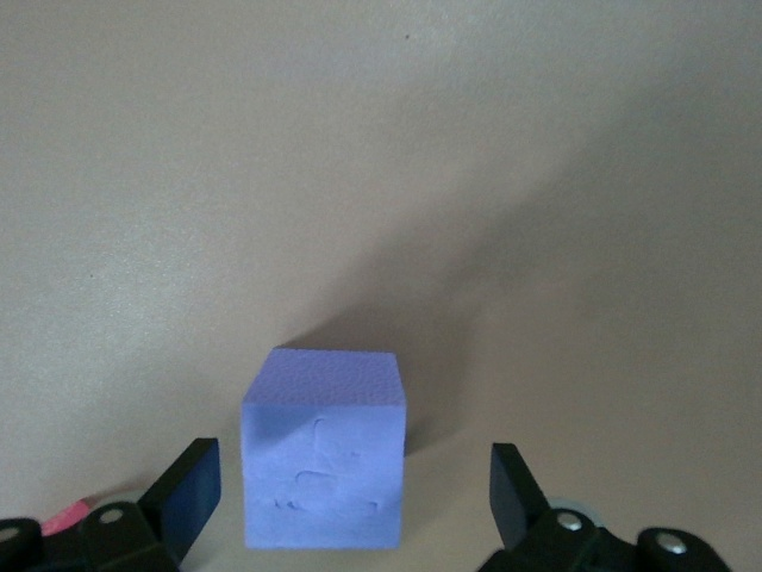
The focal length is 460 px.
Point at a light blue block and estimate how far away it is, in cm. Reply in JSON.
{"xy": [322, 411], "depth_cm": 16.3}
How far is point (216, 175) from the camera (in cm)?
19.9
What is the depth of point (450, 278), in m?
0.214
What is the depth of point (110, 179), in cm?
19.8
